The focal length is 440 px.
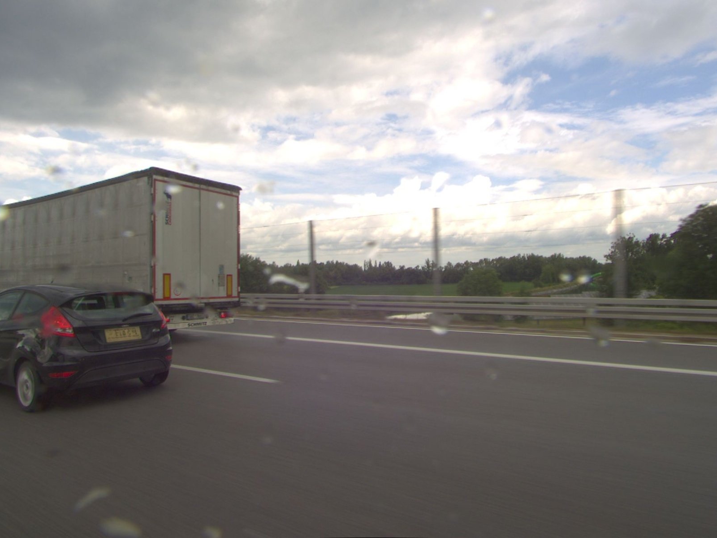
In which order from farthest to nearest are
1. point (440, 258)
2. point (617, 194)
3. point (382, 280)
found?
point (382, 280) > point (440, 258) > point (617, 194)

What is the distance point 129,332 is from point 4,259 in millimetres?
13871

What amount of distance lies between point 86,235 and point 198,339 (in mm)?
8761

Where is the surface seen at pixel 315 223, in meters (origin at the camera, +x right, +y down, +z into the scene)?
(-1.88, -1.94, 19.54)

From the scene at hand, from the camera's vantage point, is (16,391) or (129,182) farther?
(129,182)

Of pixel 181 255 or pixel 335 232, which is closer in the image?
pixel 181 255

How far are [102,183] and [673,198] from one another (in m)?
15.5

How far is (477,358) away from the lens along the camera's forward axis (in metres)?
8.34

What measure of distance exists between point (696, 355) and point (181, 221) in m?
11.0

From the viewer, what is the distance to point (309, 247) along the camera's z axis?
64.4 feet

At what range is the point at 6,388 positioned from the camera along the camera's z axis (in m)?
5.81

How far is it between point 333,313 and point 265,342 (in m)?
6.90

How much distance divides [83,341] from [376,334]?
8692mm

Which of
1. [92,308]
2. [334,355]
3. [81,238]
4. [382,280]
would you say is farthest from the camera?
[382,280]

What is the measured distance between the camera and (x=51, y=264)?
42.5 feet

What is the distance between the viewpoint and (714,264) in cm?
4502

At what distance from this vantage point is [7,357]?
5544 mm

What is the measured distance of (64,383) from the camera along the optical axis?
4629mm

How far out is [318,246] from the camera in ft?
62.8

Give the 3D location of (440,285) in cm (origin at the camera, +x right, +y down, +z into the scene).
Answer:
(309, 61, 1637)

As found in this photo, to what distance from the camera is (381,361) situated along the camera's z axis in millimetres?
8405

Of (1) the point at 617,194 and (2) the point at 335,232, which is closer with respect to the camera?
(1) the point at 617,194

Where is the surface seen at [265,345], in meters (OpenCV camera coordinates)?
(-2.21, 1.77, 10.60)
